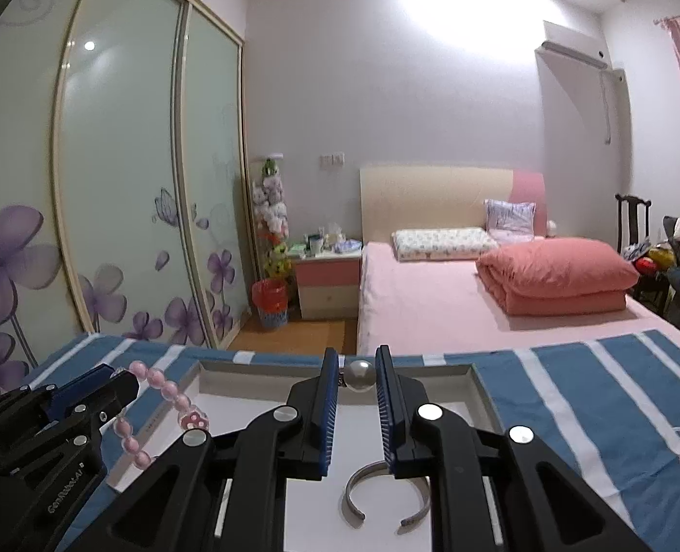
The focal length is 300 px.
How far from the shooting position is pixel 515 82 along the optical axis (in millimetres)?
1719

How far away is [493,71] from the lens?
5.645 feet

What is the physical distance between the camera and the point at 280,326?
2043 millimetres

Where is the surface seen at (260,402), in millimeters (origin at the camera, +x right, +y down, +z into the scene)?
(-92, 142, 308)

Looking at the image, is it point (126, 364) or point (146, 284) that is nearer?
point (126, 364)

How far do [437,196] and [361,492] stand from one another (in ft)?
6.873

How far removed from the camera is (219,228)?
1.803 metres

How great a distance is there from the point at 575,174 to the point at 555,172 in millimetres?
237

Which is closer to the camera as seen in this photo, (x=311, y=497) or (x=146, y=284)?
(x=311, y=497)

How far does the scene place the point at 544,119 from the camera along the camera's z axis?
177.7 cm

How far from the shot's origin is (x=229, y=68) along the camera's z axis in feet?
5.679

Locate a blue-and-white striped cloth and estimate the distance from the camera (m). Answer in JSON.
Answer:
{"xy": [599, 402], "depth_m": 0.219}

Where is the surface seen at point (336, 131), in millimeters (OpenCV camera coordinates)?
(-36, -1069, 2032)

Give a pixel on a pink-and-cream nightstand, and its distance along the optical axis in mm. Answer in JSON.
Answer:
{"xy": [326, 281], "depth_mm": 2012}

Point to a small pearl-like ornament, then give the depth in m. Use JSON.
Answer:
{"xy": [360, 376], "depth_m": 0.116}

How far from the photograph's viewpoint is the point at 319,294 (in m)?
2.047

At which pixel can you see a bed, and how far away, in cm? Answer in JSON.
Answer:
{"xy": [454, 300], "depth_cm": 123.2}

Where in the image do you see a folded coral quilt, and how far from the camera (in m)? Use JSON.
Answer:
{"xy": [556, 276], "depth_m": 0.932}

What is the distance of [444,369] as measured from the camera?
0.981ft

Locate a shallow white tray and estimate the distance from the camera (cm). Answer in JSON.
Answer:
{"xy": [475, 384], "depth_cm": 27.7}

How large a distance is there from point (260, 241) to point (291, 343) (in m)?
0.832

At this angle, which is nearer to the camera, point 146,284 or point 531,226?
point 146,284

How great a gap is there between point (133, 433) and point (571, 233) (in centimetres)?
291.4
